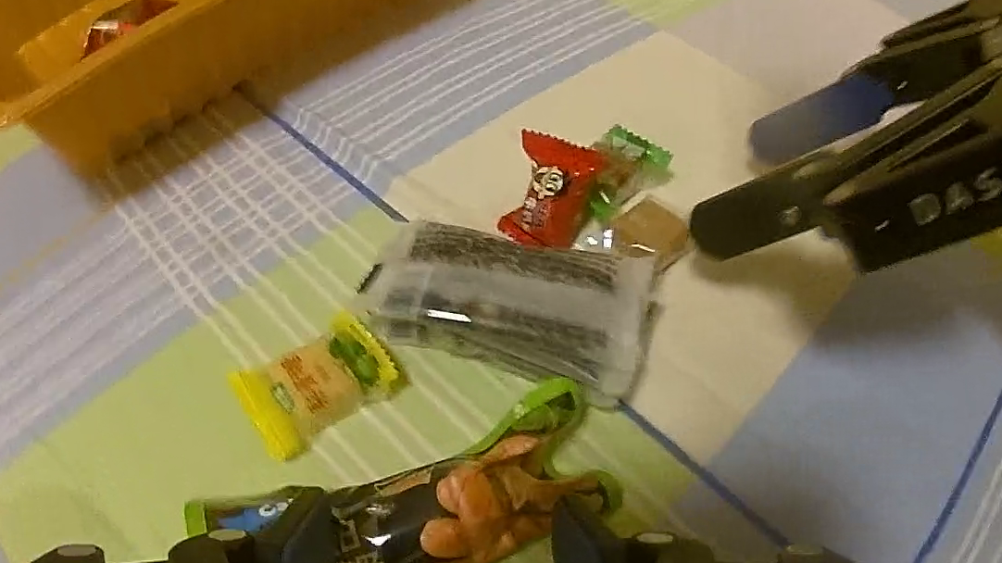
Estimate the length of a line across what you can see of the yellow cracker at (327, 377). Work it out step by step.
True span ≈ 4.5 cm
Edge pixels: (250, 423), (384, 344)
Span in pixels = √((384 − 250)² + (423 − 344)²) = 156 px
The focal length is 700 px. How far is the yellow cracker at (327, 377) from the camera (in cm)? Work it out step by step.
Distance from the camera = focal length × true span / span in pixels = 700 × 4.5 / 156 = 20.2 cm
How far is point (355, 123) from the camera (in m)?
0.271
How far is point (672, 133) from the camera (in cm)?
26.5
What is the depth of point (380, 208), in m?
0.248
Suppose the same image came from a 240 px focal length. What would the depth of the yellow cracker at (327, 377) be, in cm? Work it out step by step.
Distance from the camera = focal length × true span / span in pixels = 240 × 4.5 / 156 = 6.9 cm
